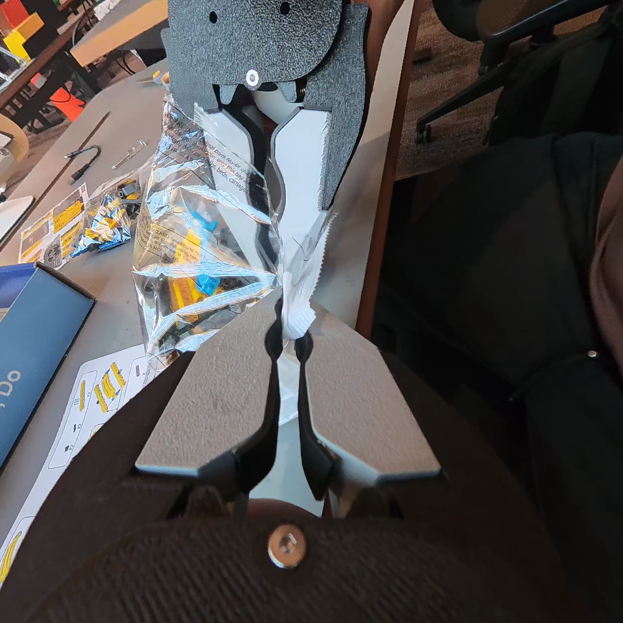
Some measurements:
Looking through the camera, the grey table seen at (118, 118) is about 59.2cm away.
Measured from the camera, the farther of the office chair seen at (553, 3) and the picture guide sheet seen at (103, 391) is the office chair.
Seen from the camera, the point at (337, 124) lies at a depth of 13.8cm.
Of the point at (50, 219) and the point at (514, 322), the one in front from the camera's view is the point at (514, 322).
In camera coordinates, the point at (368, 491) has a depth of 6.0cm.
